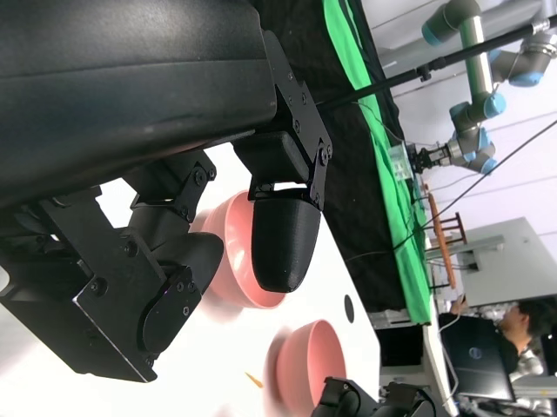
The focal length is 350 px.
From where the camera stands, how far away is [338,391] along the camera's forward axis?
26.1 cm

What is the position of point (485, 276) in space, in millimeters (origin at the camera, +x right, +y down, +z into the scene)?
(864, 293, 1466)

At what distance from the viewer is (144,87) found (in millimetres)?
61

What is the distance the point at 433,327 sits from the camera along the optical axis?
1.359 metres

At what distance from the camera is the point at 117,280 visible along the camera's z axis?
82mm

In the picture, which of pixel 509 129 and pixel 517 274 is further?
pixel 509 129

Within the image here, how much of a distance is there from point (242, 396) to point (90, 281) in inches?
12.41

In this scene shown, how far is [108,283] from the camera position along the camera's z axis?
0.080 meters

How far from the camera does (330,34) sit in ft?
2.778

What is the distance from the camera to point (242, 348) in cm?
36.0

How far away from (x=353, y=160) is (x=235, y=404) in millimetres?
763

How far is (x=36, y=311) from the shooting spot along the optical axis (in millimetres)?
78

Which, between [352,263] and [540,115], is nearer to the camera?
[352,263]

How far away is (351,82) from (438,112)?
126.4 cm

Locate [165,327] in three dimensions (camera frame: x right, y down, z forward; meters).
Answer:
(-0.034, 0.034, 0.098)

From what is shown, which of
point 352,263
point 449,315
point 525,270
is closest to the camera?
point 352,263

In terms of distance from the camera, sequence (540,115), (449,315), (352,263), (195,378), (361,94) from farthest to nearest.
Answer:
(540,115) → (449,315) → (352,263) → (361,94) → (195,378)

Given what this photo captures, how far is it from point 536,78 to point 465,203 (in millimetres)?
857

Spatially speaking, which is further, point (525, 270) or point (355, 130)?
point (525, 270)

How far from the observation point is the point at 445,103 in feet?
6.230

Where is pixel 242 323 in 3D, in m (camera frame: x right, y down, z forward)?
(-0.044, 0.125, 0.371)

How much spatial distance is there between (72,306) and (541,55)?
6.246 ft

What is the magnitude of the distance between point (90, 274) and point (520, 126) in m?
2.299
